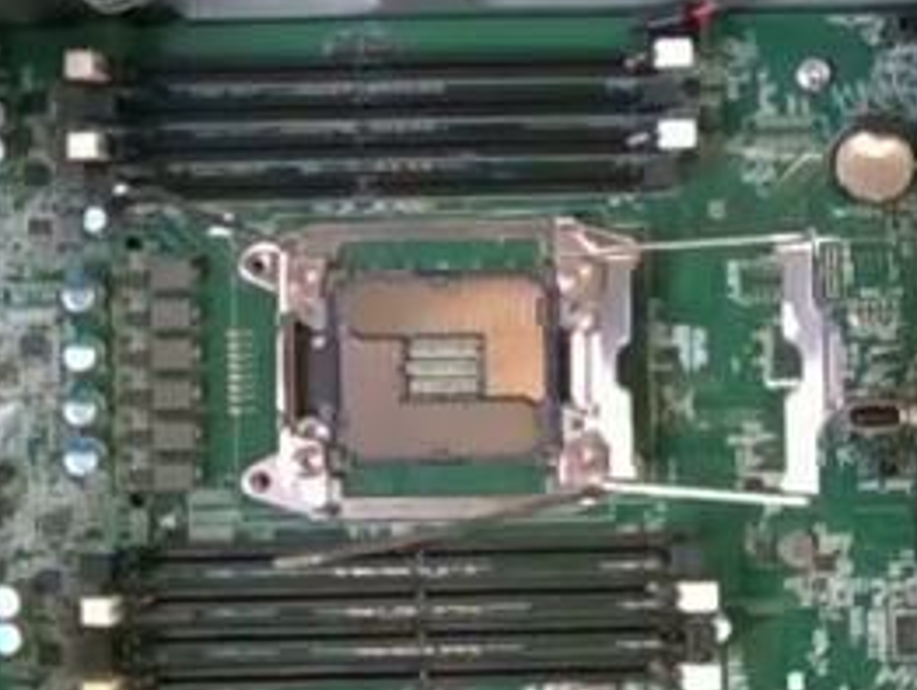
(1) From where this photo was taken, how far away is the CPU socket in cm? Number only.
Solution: 35.7
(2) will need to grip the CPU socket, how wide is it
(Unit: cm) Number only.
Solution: 8.6
